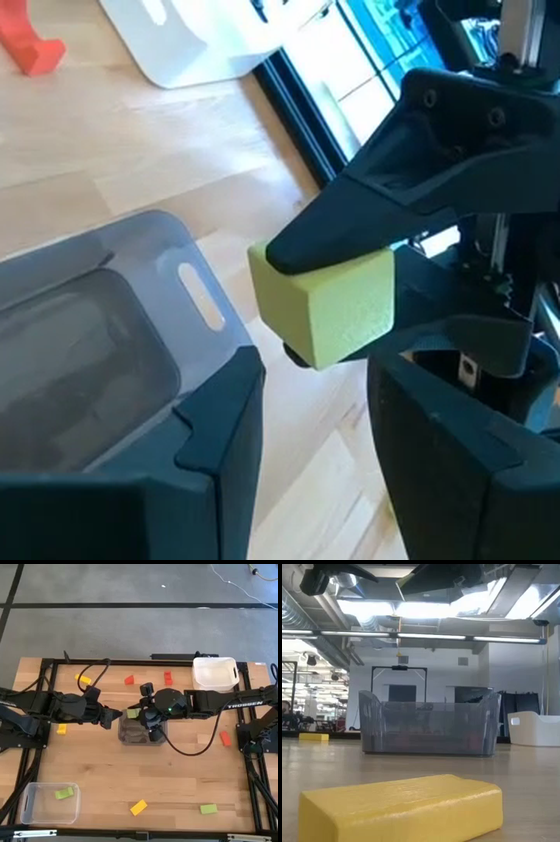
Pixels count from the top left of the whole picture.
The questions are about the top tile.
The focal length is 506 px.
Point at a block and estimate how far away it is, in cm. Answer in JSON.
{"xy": [325, 305], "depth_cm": 14.8}
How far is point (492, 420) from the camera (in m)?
0.07
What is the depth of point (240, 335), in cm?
38.5
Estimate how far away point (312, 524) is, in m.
0.47
